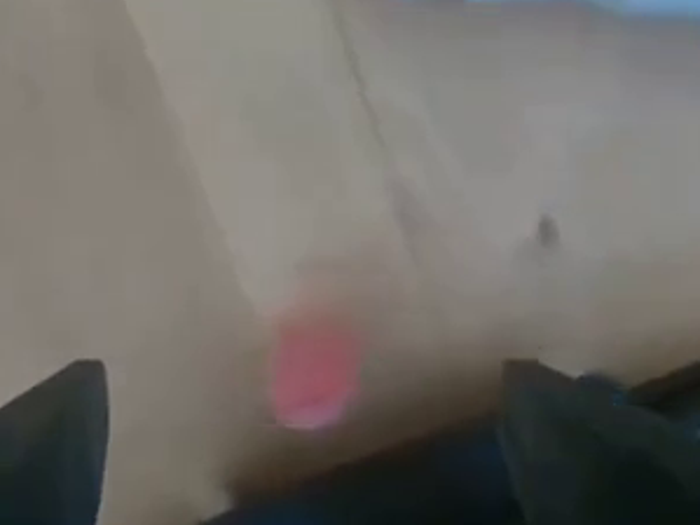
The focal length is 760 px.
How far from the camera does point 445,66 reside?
19.0cm

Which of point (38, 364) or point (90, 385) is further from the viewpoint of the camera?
point (38, 364)

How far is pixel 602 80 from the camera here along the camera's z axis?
0.197 meters

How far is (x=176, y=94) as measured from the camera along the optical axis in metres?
0.179

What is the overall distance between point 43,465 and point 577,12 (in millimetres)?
167

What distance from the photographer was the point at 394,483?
0.194 meters

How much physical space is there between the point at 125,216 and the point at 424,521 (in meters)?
0.108

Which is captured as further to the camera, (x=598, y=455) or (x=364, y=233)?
(x=364, y=233)

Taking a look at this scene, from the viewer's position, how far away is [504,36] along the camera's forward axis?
0.623ft

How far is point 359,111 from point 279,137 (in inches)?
0.81

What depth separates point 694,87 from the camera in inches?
8.00

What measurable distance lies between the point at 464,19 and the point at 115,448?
14.3 centimetres

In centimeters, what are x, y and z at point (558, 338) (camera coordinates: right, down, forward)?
(5.5, 2.1, 21.6)

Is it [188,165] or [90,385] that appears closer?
[90,385]

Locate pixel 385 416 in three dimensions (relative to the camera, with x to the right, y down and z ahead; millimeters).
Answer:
(9, 43, 214)

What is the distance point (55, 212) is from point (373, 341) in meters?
0.090

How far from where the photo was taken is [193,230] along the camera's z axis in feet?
0.621

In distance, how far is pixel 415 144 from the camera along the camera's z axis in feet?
0.639

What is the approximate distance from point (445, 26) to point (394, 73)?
1.6cm

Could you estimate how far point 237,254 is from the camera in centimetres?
19.4

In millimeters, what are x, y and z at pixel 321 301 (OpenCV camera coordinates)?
(-8, 10, 202)
